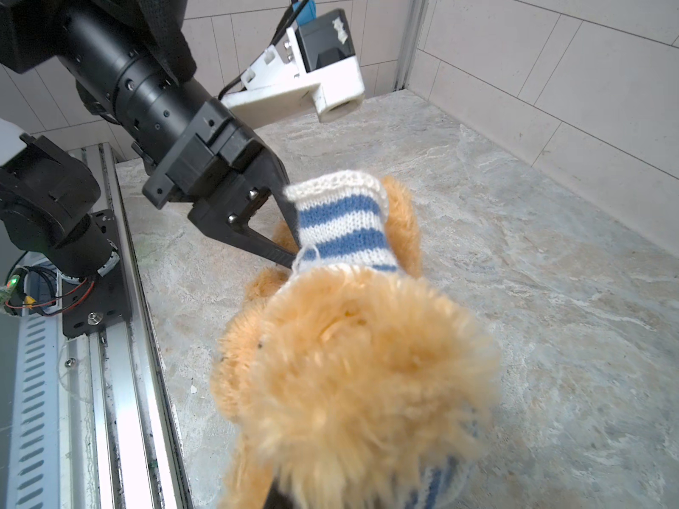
> Work out how far the spot at (278,110) is from the camera's viewpoint.
(A) 0.22 m
(B) 0.46 m
(C) 0.11 m
(A) 0.22 m
> At what distance from the camera does the spot at (23,254) appear?
(A) 0.36 m
(B) 0.22 m
(A) 0.36 m
> between the spot at (599,438) and the spot at (466,261) which is further from camera
(A) the spot at (466,261)
(B) the spot at (599,438)
(A) the spot at (466,261)
> Measure the spot at (466,261) to the spot at (647,444), straight line.
(A) 0.16 m
(B) 0.25 m
(B) 0.25 m
> Check whether the distance from the camera to the spot at (138,170) is below 0.4 m.
(A) No
(B) Yes
(A) No
> Based on this photo, what's the distance between the spot at (599,438) and the spot at (138,170)?
(A) 1.09 m
(B) 0.73 m
(B) 0.73 m
> What's the spatial distance between the spot at (295,26) and the spot at (23,254)?
(A) 0.47 m
(B) 0.26 m
(A) 0.47 m
